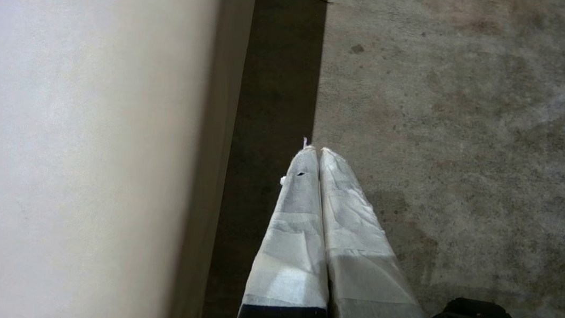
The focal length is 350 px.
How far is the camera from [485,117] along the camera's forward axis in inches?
26.54

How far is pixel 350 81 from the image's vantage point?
0.68 m

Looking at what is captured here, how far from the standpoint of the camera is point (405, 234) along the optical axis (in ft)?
2.05

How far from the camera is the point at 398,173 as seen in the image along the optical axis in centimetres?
64.6

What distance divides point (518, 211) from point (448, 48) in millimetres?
345

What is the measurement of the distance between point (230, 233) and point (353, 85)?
366 millimetres

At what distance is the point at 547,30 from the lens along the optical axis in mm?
717

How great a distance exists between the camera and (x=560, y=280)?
616 mm

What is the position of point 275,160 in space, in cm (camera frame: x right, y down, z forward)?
(-1.4, 0.3, 64.2)

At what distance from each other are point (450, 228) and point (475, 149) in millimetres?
162

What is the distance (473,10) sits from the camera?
720mm

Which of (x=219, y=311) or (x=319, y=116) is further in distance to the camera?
(x=319, y=116)

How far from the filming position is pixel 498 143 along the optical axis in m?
0.67

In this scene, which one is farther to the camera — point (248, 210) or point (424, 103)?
point (424, 103)

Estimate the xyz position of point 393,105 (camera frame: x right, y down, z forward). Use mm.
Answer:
(216, -103, 673)

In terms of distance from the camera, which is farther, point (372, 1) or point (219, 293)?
point (372, 1)

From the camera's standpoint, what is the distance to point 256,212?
621 millimetres

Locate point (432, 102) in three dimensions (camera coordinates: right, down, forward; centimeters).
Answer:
(29.4, -10.9, 67.7)

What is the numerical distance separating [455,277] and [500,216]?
0.478ft

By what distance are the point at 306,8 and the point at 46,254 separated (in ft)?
2.04

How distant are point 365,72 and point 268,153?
0.821 feet
